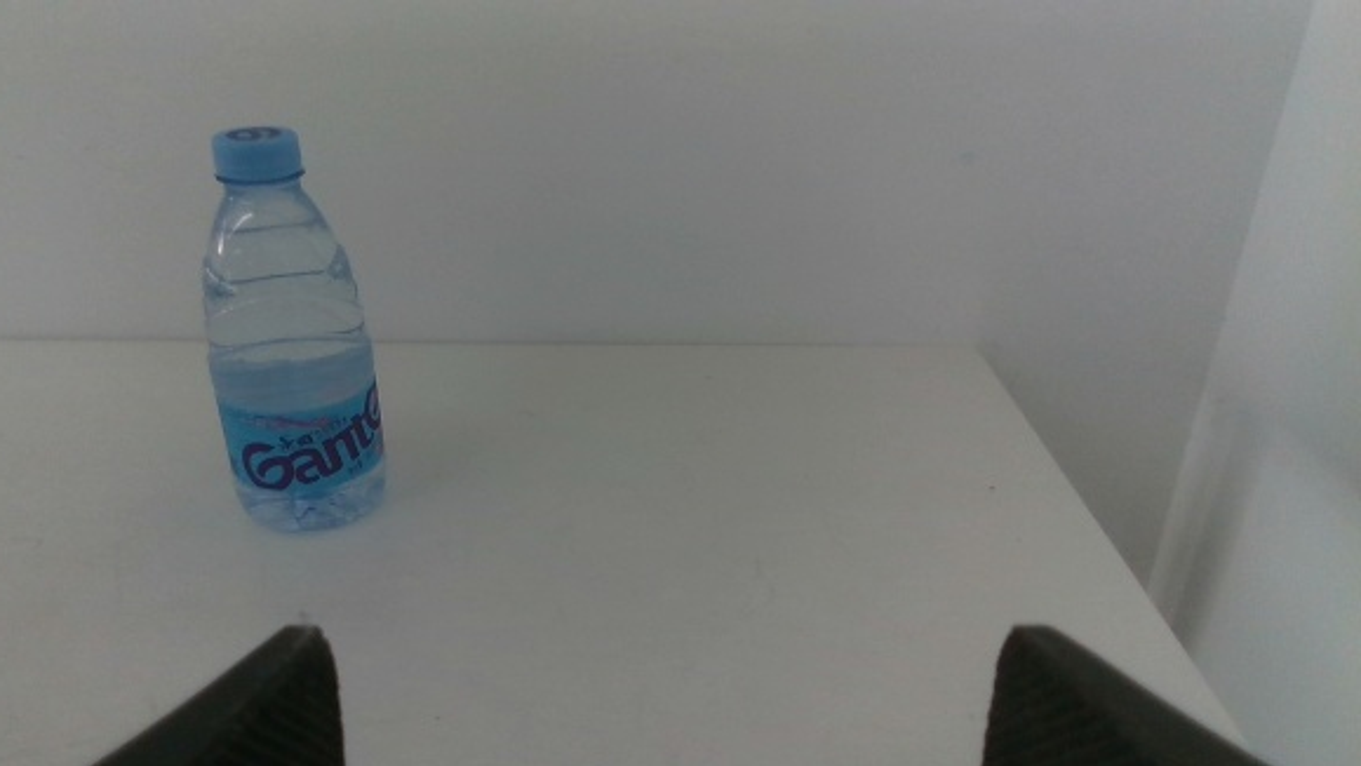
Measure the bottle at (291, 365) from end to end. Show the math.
Physical span ~ 16.4 cm
Edge pixels: (263, 127), (311, 526)
Span in the image = sqrt((311 - 263)**2 + (526 - 127)**2) = 402 px
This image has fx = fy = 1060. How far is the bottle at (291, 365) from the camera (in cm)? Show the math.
Distance from the camera = focal length * physical span / span in the image = 1060 * 16.4 / 402 = 43.2 cm
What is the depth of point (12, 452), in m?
0.53
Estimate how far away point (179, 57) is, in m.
0.57
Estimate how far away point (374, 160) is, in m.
0.60
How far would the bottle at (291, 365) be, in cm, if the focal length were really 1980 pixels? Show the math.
Distance from the camera = focal length * physical span / span in the image = 1980 * 16.4 / 402 = 80.8 cm
